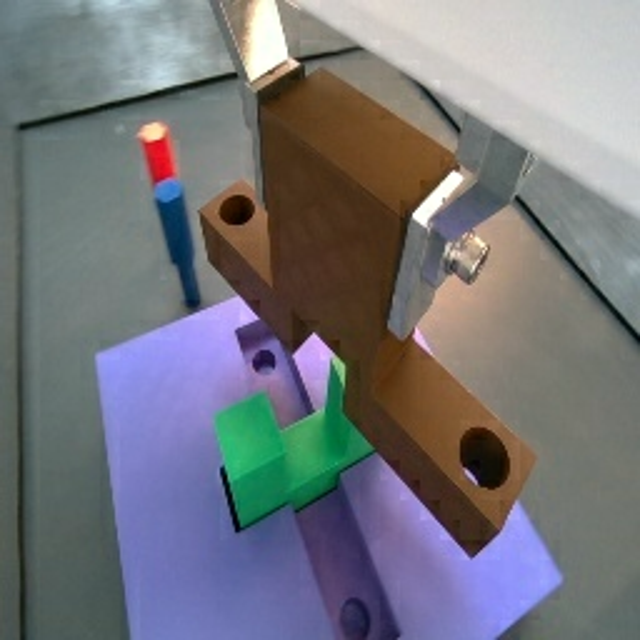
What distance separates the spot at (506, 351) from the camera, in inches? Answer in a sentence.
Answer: The z-distance from the camera to the spot at (506, 351) is 14.4 inches.
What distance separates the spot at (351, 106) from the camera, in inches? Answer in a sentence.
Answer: The z-distance from the camera to the spot at (351, 106) is 5.5 inches.
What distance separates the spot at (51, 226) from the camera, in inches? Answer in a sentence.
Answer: The z-distance from the camera to the spot at (51, 226) is 16.5 inches.
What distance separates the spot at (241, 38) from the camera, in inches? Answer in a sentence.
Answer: The z-distance from the camera to the spot at (241, 38) is 5.2 inches.
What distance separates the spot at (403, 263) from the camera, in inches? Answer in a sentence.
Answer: The z-distance from the camera to the spot at (403, 263) is 4.8 inches.
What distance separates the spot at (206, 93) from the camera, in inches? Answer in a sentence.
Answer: The z-distance from the camera to the spot at (206, 93) is 21.8 inches.
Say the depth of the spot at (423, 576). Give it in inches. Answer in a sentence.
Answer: The estimated depth of the spot at (423, 576) from the camera is 8.9 inches.
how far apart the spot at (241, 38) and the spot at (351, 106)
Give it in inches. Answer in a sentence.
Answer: A straight line from the spot at (241, 38) to the spot at (351, 106) would be 1.6 inches long.
